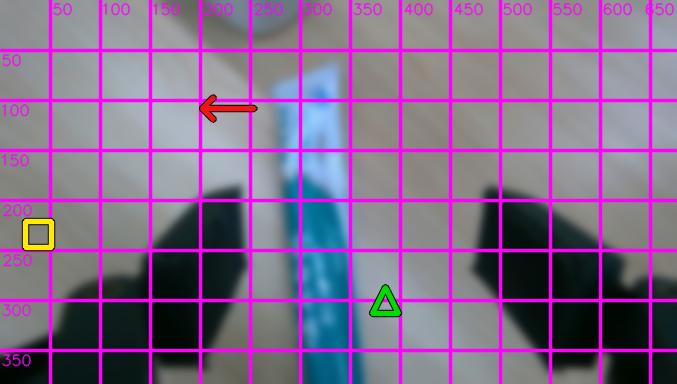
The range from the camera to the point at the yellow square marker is seven inches.
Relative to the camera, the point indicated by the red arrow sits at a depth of nine inches.
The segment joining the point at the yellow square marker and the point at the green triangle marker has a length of seven inches.
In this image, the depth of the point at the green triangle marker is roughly eight inches.
